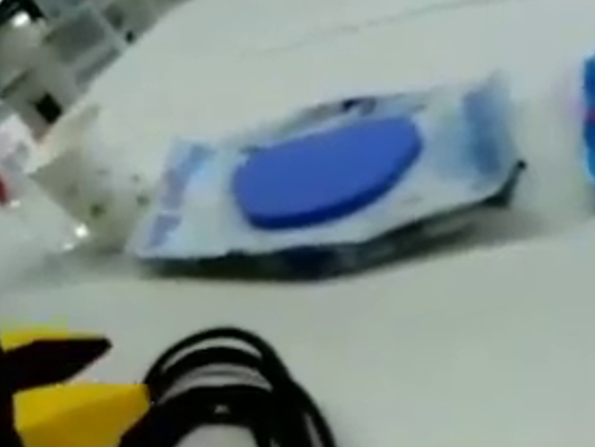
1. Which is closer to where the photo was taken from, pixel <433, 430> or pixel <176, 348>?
pixel <433, 430>
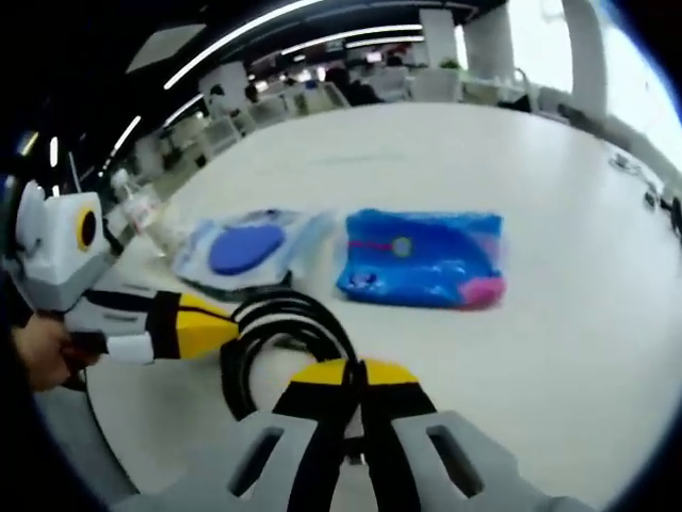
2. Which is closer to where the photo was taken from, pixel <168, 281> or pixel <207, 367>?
pixel <207, 367>
